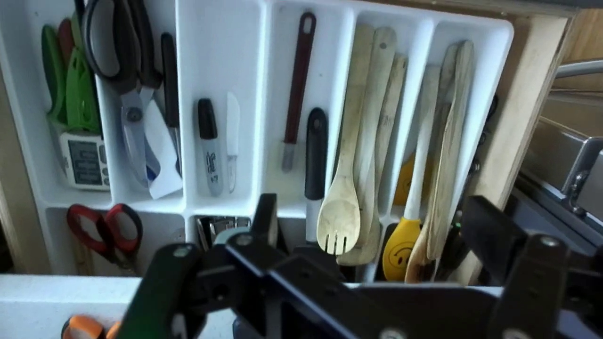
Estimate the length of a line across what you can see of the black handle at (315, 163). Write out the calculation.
Actual size ~ 12.6 cm
Edge pixels: (315, 200), (317, 108)
Size in pixels = sqrt((317 - 315)**2 + (200 - 108)**2) = 92 px
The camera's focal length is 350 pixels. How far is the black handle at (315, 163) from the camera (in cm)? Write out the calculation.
Depth = focal length * actual size / size in pixels = 350 * 12.6 / 92 = 47.9 cm
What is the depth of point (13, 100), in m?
0.39
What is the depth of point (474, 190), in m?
0.50
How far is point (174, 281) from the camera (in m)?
0.09
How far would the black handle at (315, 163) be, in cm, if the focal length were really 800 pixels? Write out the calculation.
Depth = focal length * actual size / size in pixels = 800 * 12.6 / 92 = 109.6 cm
